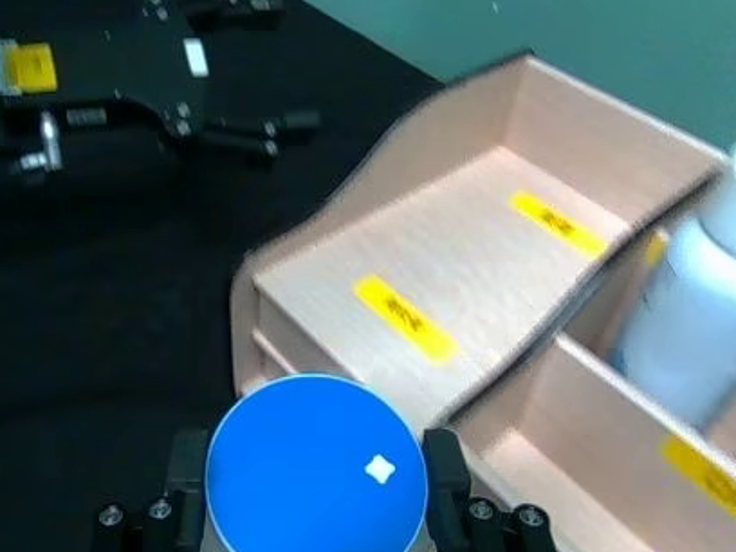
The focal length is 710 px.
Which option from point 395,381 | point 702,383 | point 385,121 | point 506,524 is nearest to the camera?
point 506,524

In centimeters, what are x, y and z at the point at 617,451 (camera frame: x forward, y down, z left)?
(27.5, 6.4, -9.0)

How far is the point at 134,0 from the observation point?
2.190ft

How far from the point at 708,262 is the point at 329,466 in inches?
5.58

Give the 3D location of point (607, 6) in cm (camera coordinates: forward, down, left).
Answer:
(48.2, -18.0, -15.8)

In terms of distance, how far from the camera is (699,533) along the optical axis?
0.264 metres

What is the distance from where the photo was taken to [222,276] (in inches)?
16.53

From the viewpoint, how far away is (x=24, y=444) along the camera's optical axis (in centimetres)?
32.8

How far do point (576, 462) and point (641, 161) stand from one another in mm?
143

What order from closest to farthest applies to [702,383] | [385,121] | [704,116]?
1. [702,383]
2. [704,116]
3. [385,121]

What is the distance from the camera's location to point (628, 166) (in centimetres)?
34.9

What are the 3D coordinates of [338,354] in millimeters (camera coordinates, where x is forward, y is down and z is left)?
(285, 31, 12)

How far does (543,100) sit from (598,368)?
15.7 cm

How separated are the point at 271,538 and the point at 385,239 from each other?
0.203 meters

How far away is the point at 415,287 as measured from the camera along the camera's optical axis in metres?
0.315

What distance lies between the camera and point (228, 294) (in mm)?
307

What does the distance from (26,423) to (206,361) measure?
0.094 meters

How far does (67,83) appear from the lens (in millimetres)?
304

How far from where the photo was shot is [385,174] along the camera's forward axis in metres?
0.335

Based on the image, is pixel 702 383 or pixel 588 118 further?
pixel 588 118

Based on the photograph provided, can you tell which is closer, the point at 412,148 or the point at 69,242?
the point at 412,148

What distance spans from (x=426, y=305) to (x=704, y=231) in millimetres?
113

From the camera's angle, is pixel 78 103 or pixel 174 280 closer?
pixel 78 103
